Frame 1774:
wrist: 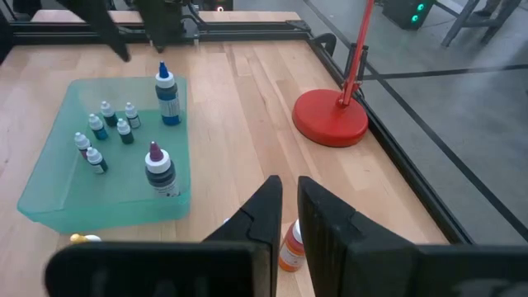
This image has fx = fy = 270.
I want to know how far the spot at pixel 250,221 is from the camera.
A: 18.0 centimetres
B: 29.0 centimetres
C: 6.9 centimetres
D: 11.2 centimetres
C
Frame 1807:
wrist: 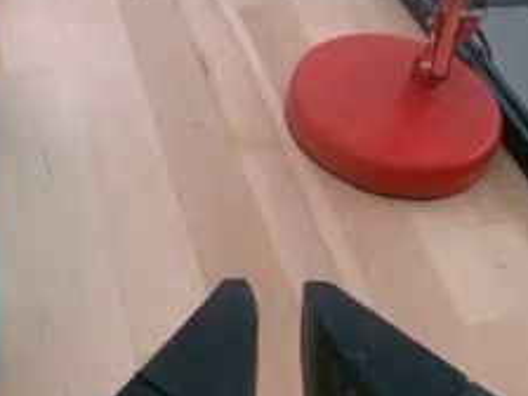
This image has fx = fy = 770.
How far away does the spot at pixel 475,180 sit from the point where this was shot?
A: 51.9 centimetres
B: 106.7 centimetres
A
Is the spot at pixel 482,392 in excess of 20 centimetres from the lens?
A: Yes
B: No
B
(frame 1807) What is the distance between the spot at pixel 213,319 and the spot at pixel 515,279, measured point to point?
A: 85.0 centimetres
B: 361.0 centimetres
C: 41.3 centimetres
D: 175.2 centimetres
C
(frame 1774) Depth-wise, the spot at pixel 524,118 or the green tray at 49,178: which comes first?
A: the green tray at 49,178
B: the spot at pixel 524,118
A
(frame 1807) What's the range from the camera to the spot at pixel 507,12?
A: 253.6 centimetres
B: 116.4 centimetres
A
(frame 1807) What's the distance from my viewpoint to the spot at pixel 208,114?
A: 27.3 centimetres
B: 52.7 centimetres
B
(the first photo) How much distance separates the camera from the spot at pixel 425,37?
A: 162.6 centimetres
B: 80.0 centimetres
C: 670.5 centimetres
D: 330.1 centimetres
D
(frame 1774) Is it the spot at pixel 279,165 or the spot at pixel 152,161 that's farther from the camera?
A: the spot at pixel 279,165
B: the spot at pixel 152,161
A
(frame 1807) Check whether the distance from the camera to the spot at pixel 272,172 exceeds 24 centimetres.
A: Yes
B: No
A
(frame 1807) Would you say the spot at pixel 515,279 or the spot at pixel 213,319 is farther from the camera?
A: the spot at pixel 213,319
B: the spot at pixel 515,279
B
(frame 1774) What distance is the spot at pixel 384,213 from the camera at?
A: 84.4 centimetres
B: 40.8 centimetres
B
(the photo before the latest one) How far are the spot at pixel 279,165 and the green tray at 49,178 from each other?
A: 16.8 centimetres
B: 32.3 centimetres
B
